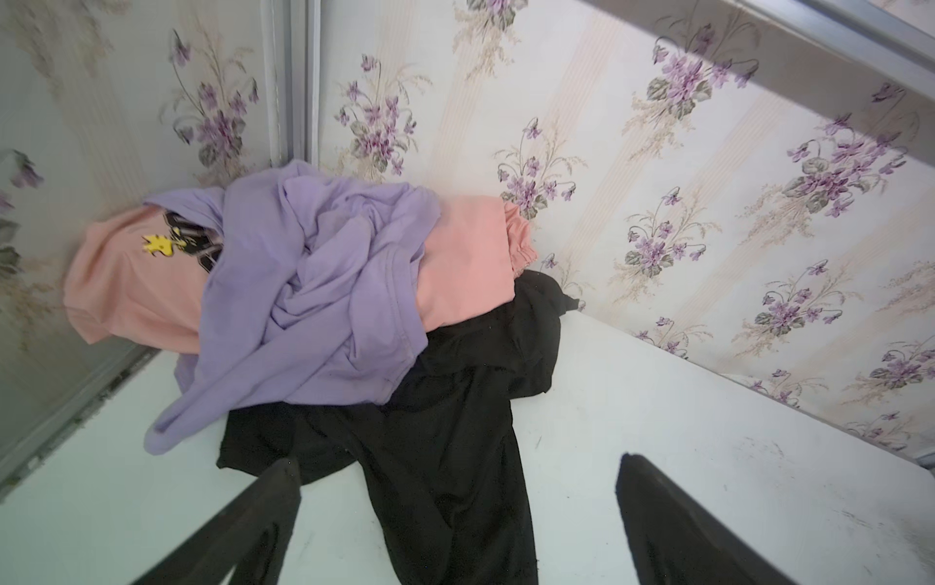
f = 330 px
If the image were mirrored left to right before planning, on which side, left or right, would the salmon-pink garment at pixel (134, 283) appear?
right
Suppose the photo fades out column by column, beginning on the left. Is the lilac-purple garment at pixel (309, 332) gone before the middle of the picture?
yes
